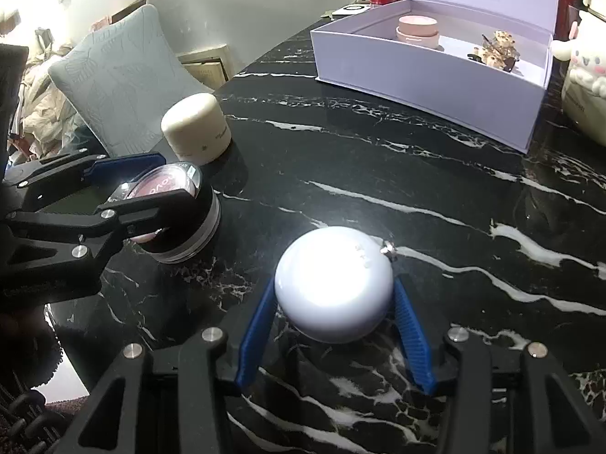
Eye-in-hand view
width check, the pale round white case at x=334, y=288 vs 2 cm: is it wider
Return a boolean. true
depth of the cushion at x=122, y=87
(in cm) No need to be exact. 59 cm
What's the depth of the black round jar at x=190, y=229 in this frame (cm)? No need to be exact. 15 cm
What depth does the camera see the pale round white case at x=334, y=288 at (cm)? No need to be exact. 9 cm
